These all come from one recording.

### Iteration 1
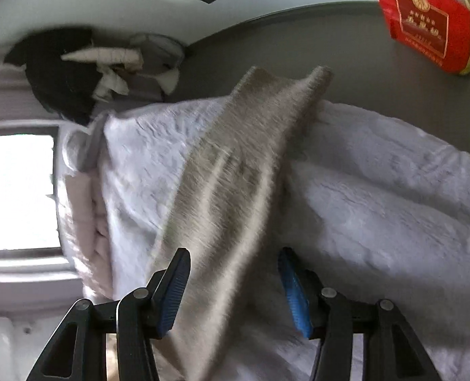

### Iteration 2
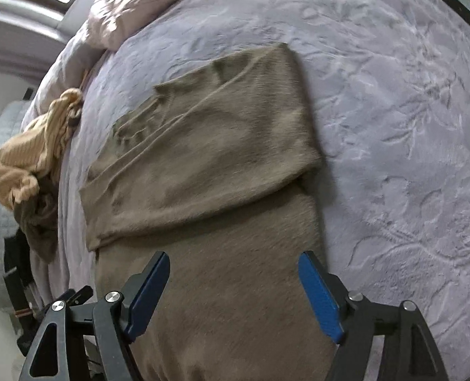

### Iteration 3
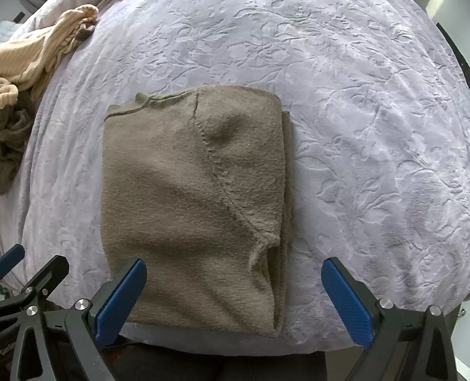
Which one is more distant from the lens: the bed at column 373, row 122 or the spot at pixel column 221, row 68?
The spot at pixel column 221, row 68.
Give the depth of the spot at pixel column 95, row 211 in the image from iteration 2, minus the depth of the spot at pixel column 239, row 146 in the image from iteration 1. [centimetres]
20.7 cm.
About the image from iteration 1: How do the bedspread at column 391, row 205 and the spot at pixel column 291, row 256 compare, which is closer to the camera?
The bedspread at column 391, row 205.
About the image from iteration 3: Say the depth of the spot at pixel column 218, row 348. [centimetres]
20.5 cm.
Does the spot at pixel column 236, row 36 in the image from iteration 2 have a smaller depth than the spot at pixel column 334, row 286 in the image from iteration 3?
No.
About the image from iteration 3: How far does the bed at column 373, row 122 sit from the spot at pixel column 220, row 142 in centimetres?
18.8 cm.
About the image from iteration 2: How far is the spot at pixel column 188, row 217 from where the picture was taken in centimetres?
21.2 cm.
